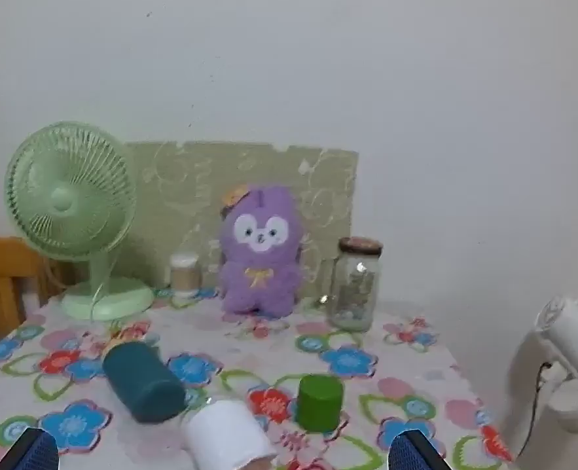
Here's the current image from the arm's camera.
I need the actual distance from the point at 233,294 to the point at 453,166, not the on-screen one.
=> roughly 48.3 centimeters
Depth to the point at 184,19, please.
=> roughly 66.4 centimeters
Please determine whether the point at 328,457 is closer to the camera than the point at 202,425.
=> no
how far away is the point at 184,19 from the point at 202,425
=> roughly 68.4 centimeters
Which sits in front relative to the camera, the point at 453,166 or the point at 268,432?
=> the point at 268,432
For this image, determine the depth of the point at 245,192.
=> roughly 71.1 centimeters
How far off is the point at 233,294 from whoever took this picture?
=> roughly 67.0 centimeters
